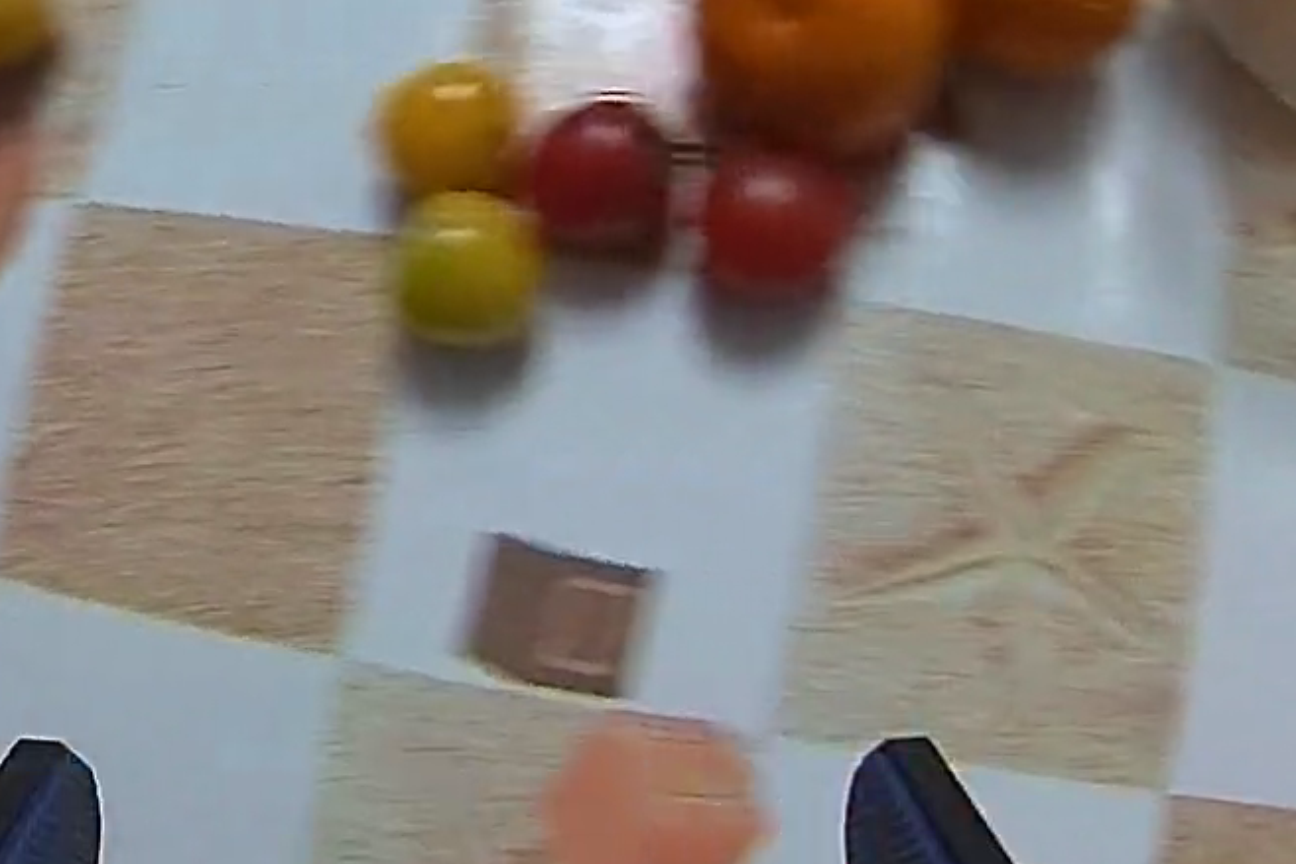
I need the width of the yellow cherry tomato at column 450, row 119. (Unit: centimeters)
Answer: about 2.0 centimeters
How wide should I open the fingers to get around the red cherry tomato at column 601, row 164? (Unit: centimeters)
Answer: about 2.0 centimeters
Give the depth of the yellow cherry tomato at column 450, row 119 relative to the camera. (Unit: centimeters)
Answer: about 17.2 centimeters
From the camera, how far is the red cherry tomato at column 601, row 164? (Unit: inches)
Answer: about 6.6 inches
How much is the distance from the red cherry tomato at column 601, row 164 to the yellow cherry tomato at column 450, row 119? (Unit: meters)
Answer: about 0.024 meters
